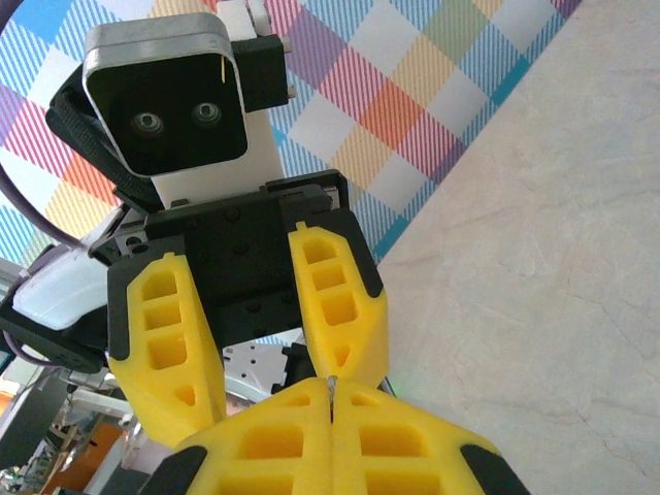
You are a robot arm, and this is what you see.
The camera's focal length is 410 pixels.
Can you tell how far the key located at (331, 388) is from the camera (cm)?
8.5 cm

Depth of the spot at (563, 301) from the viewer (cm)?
39.3 cm

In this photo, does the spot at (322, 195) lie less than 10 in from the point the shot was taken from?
yes

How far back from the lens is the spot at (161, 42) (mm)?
116 mm

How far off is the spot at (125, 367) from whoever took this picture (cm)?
11.3 cm

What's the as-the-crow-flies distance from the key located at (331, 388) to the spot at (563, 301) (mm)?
386 mm

